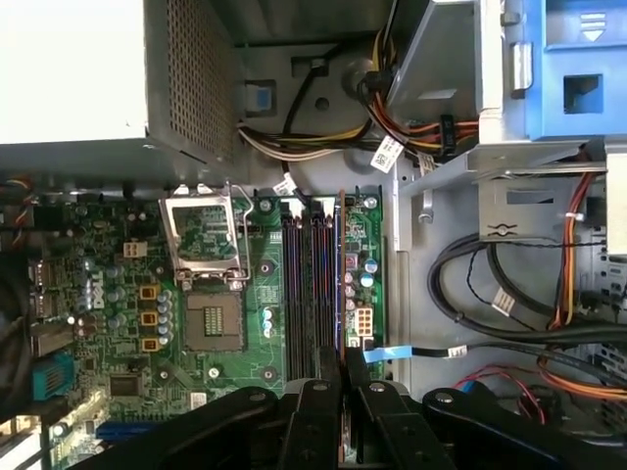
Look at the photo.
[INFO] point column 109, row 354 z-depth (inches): 10.9
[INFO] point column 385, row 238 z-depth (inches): 10.8
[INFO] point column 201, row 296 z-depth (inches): 10.6
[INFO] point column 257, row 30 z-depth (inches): 10.2
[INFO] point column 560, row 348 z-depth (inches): 10.5
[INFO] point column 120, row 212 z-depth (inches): 10.8
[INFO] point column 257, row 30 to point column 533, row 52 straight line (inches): 7.8
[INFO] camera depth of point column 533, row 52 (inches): 4.4
